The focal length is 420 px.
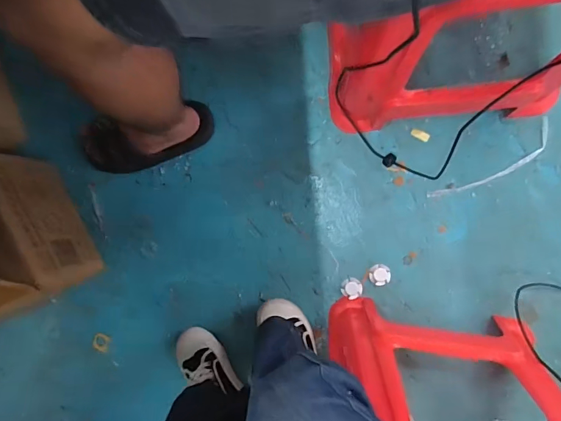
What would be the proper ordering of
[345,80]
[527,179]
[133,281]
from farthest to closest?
[133,281] → [527,179] → [345,80]

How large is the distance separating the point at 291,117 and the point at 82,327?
2.088ft

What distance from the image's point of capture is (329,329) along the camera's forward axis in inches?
32.08

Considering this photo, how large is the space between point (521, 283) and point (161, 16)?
0.757 meters

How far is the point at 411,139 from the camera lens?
80.7 cm

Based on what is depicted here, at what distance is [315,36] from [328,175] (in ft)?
0.862

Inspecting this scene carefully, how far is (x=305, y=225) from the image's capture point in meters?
0.839

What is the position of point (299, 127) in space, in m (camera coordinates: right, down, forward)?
(0.039, -0.168, 0.848)

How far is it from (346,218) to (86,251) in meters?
0.529

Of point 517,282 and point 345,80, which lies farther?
point 517,282

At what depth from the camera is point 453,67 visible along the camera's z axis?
2.685ft

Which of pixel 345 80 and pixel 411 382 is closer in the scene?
pixel 345 80

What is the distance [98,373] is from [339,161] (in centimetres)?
69.5

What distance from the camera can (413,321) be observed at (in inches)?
31.55

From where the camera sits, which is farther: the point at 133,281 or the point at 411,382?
the point at 133,281

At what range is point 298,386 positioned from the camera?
37.0cm

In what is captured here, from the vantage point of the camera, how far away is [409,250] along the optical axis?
32.15 inches

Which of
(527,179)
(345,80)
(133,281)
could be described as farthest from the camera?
(133,281)

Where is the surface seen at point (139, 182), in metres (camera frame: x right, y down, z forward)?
(-0.292, -0.058, 0.877)

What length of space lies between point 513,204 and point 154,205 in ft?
2.314

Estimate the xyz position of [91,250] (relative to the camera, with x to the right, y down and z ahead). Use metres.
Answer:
(-0.391, 0.083, 0.876)

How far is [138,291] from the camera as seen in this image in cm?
89.9

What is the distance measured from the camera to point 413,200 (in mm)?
810
